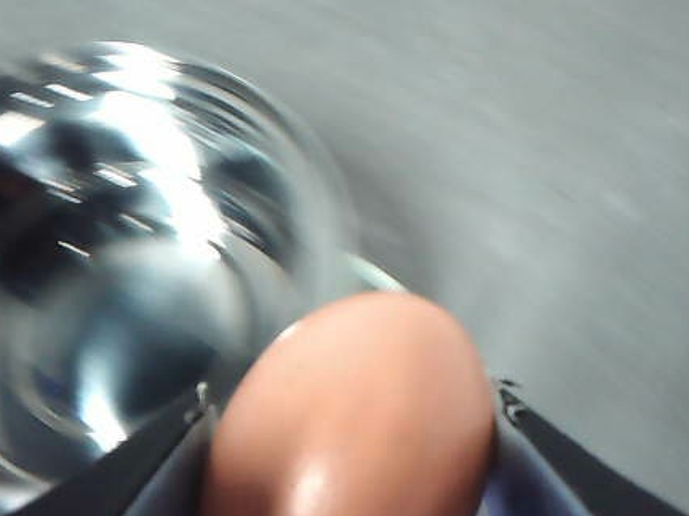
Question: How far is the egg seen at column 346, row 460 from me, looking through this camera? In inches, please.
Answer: 3.8 in

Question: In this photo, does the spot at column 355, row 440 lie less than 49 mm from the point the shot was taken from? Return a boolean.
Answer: false

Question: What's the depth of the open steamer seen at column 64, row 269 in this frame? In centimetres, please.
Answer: 40.6 cm

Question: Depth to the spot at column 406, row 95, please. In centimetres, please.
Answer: 51.8 cm

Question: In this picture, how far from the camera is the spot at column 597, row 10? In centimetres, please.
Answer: 55.1 cm

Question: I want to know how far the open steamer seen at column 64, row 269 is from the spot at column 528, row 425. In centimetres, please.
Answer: 34.8 cm

